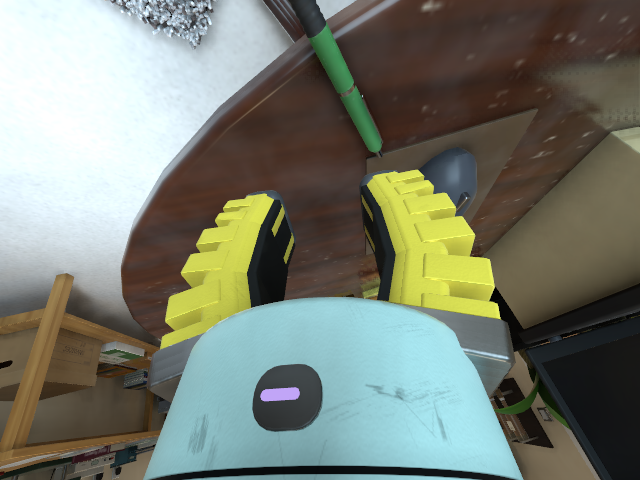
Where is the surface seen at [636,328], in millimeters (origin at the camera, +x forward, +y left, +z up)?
(376, -456, -127)

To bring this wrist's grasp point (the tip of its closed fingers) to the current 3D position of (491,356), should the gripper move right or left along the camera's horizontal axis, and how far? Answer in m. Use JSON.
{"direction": "right", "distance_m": 0.030}

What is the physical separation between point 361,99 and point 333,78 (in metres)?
0.022

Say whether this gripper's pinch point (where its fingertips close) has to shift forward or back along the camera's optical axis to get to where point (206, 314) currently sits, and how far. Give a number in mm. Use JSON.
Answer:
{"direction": "back", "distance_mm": 47}

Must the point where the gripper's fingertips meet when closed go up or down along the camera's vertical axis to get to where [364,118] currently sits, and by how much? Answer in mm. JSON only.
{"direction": "up", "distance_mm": 63}

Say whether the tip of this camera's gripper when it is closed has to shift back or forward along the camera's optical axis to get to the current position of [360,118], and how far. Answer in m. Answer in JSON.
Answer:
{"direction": "forward", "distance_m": 0.033}

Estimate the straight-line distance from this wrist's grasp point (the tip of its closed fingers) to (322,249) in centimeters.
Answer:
16.6

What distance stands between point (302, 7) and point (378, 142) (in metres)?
0.085

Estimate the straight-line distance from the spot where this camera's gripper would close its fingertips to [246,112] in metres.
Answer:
0.079

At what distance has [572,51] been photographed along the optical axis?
160 mm

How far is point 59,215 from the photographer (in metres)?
1.042

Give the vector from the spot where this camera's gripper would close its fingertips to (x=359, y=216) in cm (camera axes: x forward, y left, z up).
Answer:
(13.1, -3.5, 1.5)

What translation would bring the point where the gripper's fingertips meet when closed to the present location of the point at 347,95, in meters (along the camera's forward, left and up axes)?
(0.020, -0.012, 0.069)

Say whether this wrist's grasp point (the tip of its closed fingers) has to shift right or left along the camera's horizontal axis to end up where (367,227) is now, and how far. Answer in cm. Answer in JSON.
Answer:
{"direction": "right", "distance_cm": 1.9}

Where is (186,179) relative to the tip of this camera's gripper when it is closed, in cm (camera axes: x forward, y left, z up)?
(5.0, 8.8, 3.2)

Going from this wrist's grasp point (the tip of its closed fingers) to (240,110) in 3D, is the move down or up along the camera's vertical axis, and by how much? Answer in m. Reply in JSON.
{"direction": "up", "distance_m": 0.063}

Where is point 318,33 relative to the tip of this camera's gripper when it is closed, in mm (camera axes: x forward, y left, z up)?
(-6, 3, 81)

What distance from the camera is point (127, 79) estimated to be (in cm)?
73.0

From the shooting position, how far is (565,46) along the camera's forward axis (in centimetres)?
15.6
